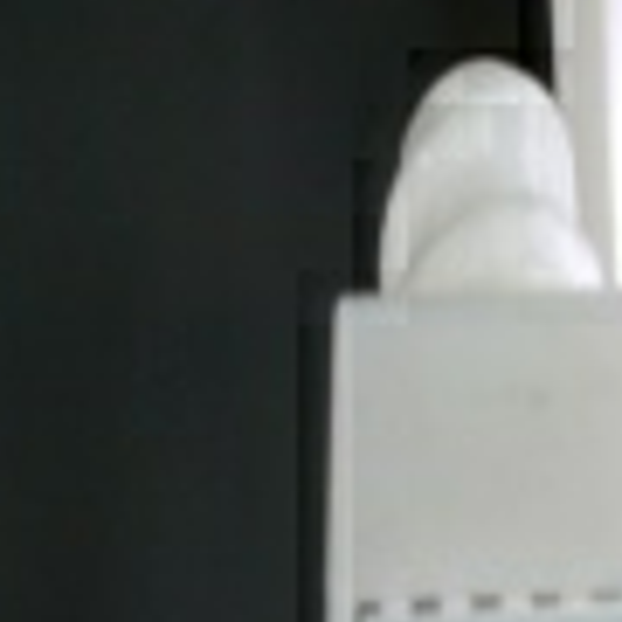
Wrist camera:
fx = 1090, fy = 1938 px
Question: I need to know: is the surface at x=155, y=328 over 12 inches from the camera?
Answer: Nope.

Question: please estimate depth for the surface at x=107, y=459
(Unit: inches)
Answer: Approximately 8.1 inches.

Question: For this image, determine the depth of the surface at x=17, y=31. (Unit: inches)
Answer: Approximately 8.0 inches.

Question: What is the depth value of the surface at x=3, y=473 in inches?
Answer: Approximately 8.1 inches.

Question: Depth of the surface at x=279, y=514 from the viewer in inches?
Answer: Approximately 8.1 inches.

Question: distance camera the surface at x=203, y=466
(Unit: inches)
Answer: Approximately 8.1 inches.

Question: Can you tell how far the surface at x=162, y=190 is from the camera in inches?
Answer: Approximately 8.1 inches.

